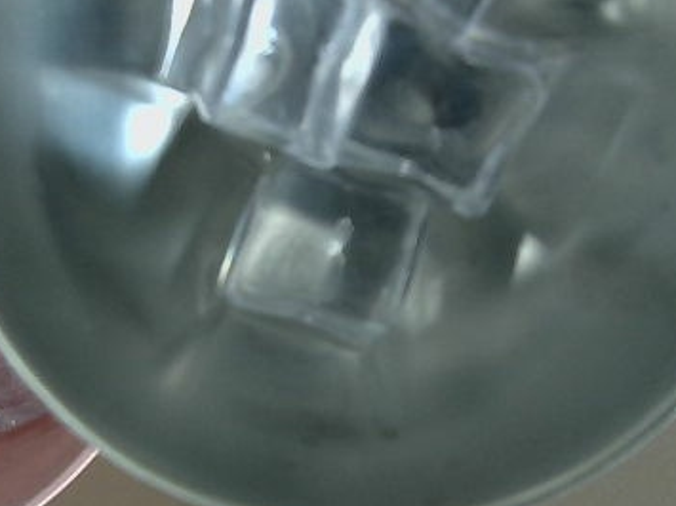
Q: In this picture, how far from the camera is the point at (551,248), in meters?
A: It's 0.123 m away.
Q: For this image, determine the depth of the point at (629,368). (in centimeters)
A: Roughly 11.7 cm.
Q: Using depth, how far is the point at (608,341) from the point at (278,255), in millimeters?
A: Estimated: 45 mm.
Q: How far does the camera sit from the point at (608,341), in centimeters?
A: Approximately 11.9 cm.
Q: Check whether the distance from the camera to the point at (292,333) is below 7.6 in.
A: Yes.
